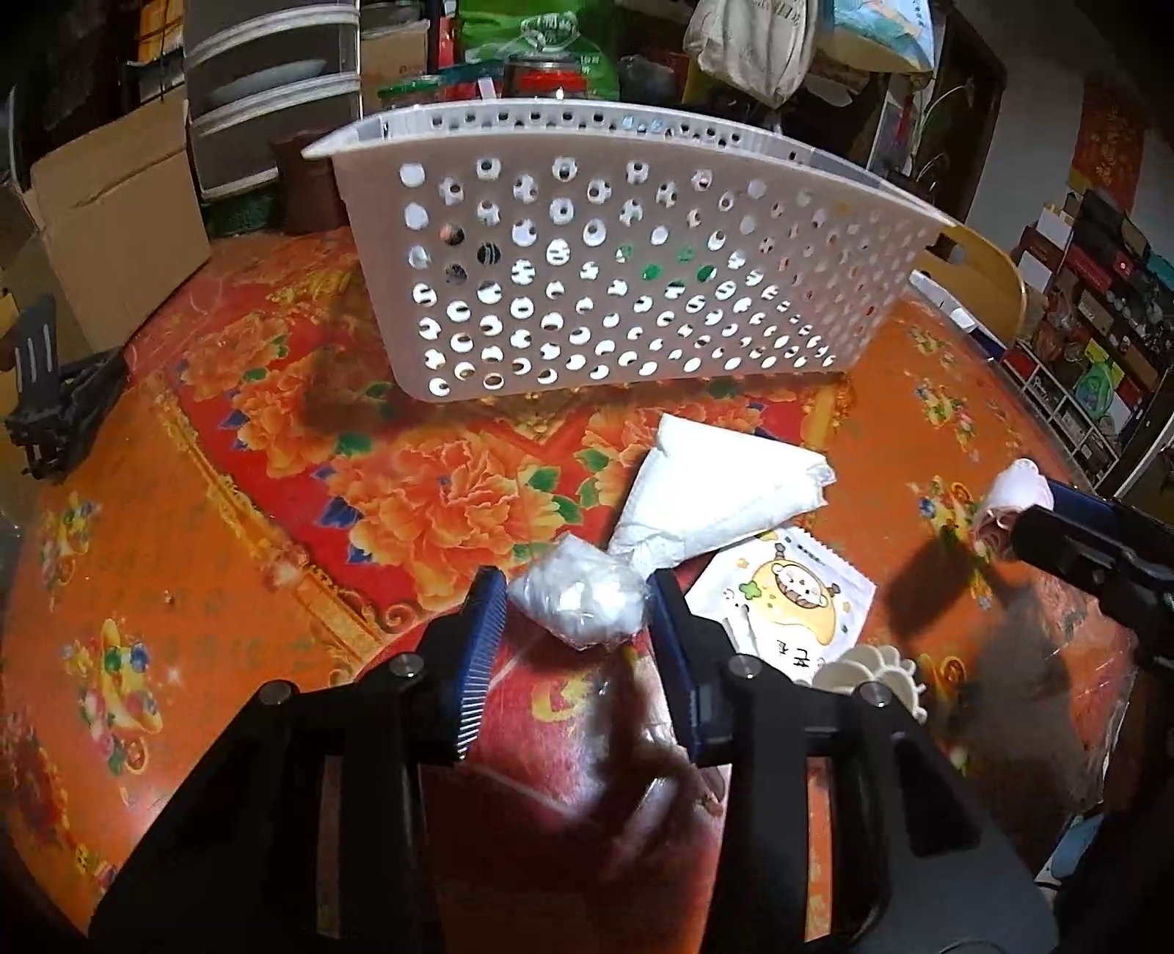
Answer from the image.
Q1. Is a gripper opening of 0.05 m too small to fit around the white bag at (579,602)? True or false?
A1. False.

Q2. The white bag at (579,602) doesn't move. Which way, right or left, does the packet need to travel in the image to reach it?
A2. Left.

